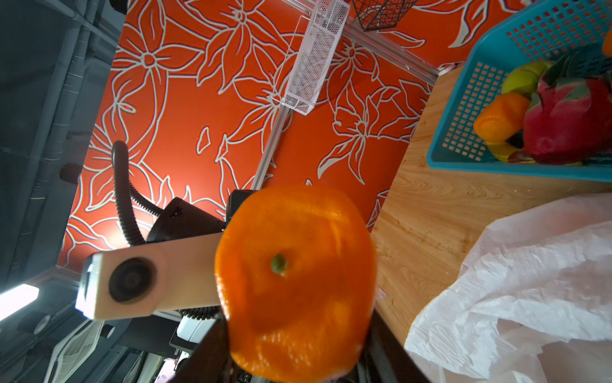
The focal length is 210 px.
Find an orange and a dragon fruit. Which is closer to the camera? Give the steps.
Orange: pixel (296, 259), depth ≈ 7.9 cm
Dragon fruit: pixel (551, 129), depth ≈ 27.0 cm
Compare the depths: 7.9 < 27.0
Closer to the camera: orange
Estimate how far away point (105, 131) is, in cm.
64.9
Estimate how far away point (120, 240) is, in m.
0.69
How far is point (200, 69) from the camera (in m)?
0.66
